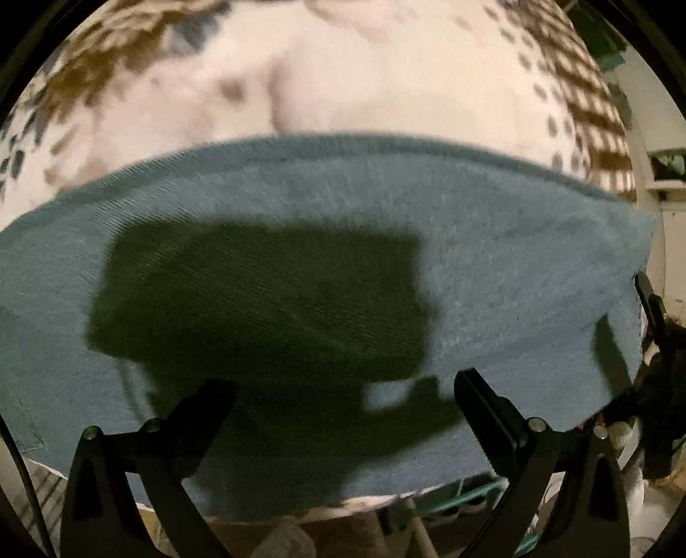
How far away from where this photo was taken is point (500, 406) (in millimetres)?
73

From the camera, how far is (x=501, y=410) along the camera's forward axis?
70 millimetres

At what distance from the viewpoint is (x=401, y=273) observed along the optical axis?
0.075m

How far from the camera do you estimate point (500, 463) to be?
0.193ft

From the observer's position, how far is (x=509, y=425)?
63 mm

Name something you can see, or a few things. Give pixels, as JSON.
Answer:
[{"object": "teal rack", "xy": [463, 498]}]

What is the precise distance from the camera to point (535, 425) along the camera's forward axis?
0.060 meters

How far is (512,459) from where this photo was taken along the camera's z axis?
0.053 meters
